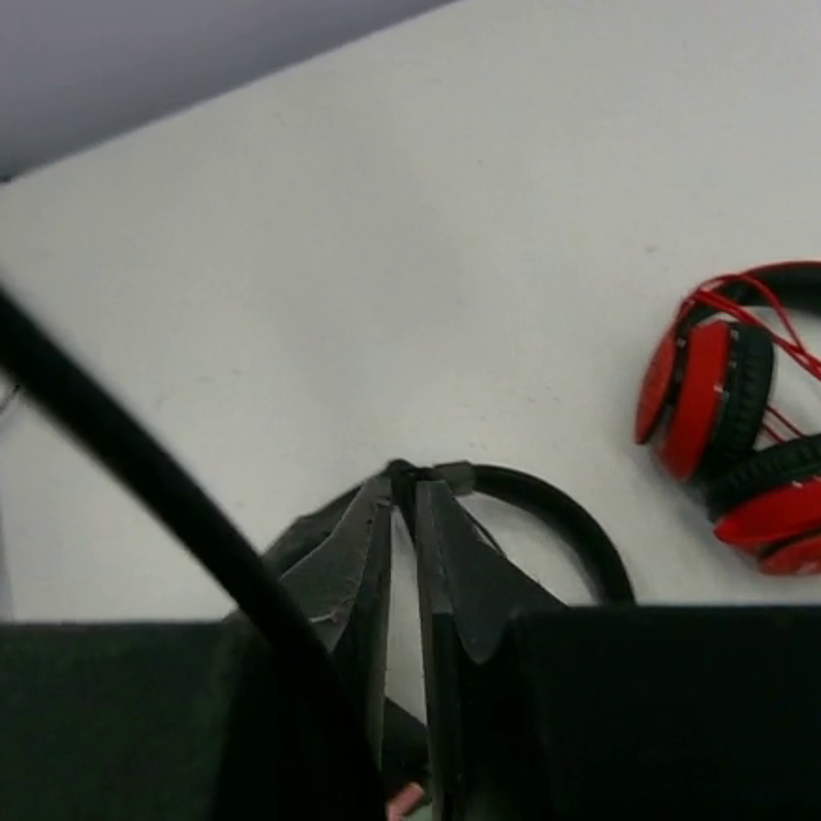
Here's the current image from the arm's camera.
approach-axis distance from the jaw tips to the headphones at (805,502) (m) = 0.090
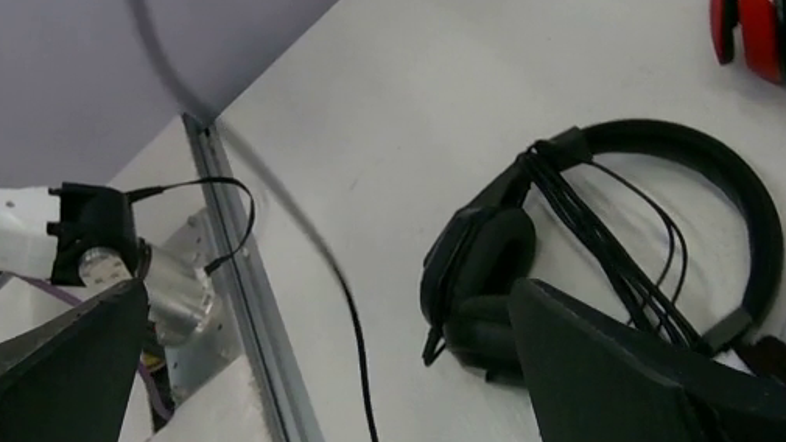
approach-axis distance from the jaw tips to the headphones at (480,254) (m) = 0.130
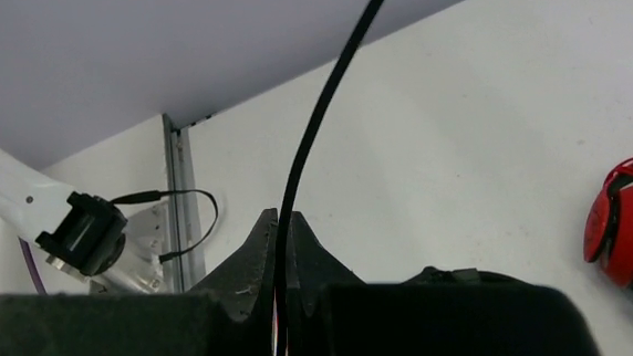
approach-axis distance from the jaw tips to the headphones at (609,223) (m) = 0.101
